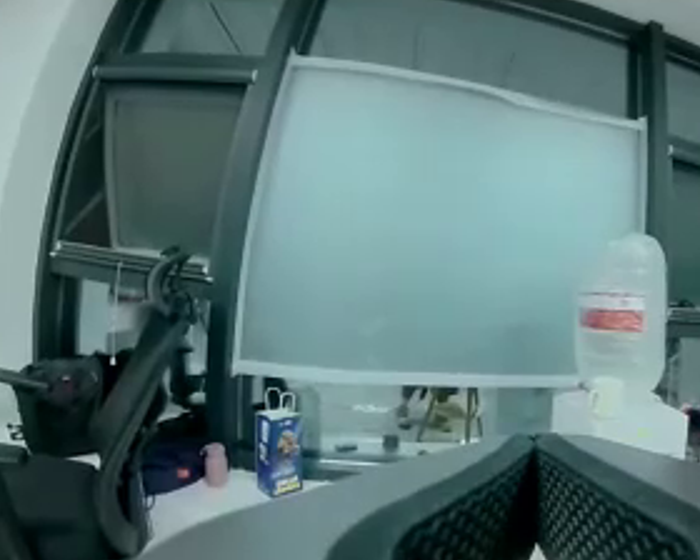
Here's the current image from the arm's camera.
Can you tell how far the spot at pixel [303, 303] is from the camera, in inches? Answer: Its depth is about 60 in.
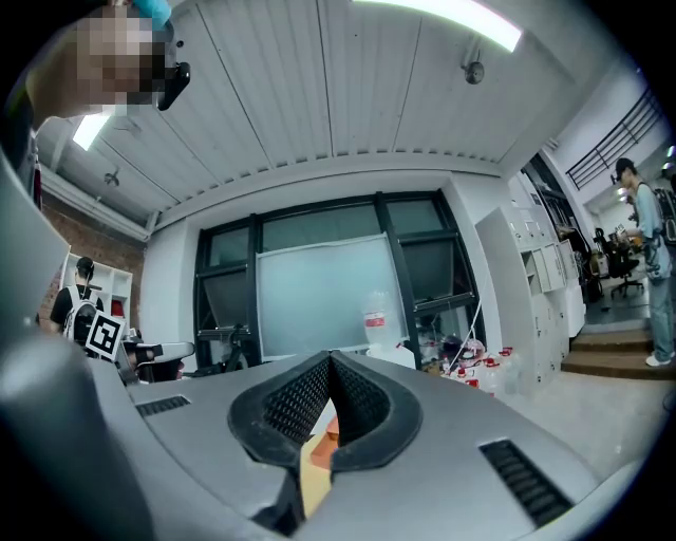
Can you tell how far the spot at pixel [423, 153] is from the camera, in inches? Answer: Its depth is about 64 in.
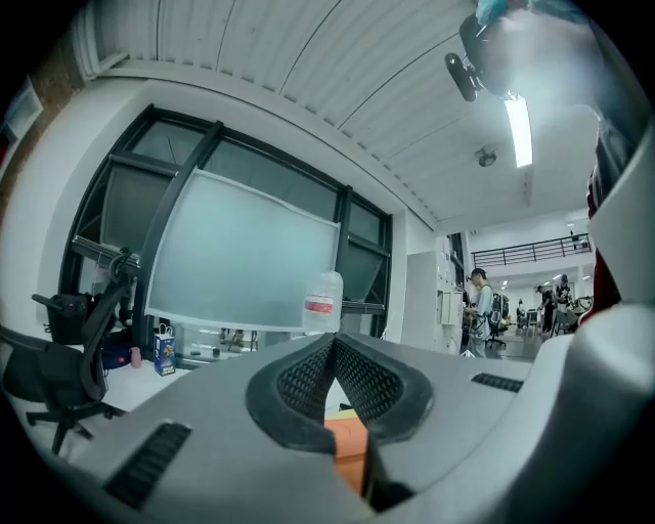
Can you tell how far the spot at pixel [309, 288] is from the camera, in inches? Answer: Its depth is about 39 in.
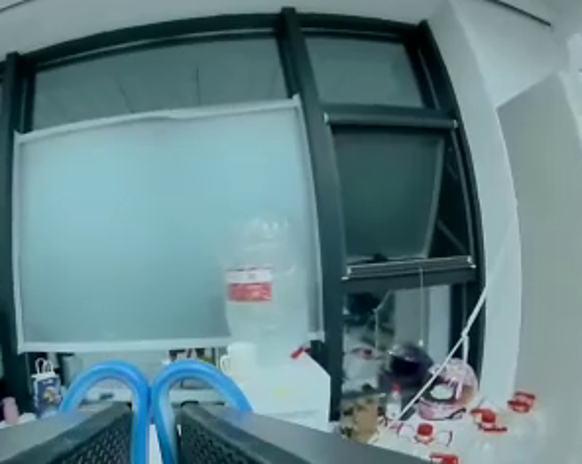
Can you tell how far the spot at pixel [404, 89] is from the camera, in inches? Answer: Its depth is about 78 in.
